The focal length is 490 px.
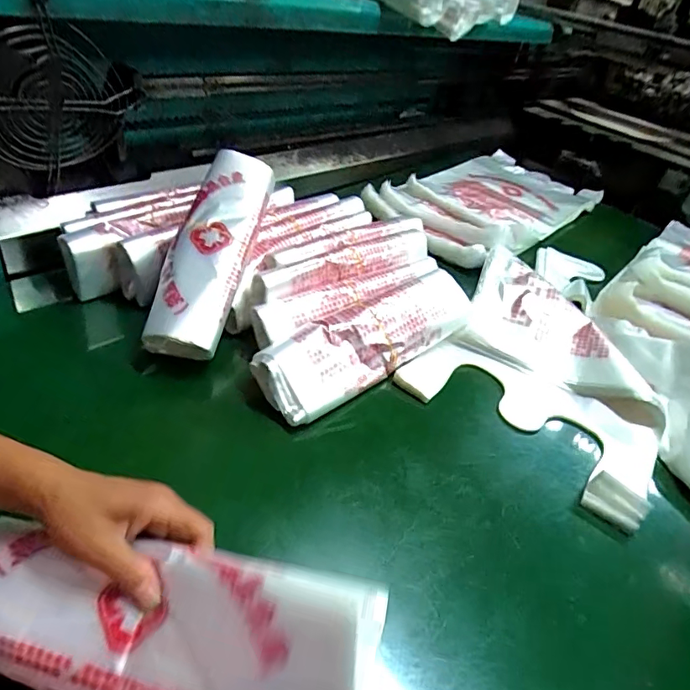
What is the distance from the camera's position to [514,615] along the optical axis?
41.1 cm

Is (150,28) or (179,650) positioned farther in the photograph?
(150,28)

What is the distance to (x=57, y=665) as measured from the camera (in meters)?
0.298

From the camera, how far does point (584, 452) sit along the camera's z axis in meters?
0.563

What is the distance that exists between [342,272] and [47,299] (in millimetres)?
391

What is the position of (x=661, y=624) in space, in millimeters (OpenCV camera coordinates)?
(278, 246, 431)

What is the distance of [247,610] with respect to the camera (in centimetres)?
27.4

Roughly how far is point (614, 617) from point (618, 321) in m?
0.413

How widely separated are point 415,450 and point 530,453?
0.133m

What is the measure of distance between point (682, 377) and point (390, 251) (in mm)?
412

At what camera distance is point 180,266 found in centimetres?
57.2

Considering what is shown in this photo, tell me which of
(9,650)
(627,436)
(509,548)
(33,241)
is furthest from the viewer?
(33,241)

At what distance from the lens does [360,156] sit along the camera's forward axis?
1.011 meters

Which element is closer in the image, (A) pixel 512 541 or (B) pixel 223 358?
(A) pixel 512 541

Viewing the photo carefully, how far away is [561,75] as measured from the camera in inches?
60.51

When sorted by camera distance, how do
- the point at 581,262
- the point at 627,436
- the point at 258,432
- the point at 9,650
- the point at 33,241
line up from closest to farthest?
the point at 9,650, the point at 258,432, the point at 627,436, the point at 33,241, the point at 581,262

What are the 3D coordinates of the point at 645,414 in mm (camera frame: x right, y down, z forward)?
(364, 84, 593)

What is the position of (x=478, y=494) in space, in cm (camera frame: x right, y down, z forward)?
(13.7, 15.4, 50.1)

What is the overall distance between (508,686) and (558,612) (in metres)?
0.083

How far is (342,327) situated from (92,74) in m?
0.418

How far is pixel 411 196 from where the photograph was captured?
100.3cm

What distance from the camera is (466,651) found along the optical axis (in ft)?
1.262

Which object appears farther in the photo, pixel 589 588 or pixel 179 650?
pixel 589 588
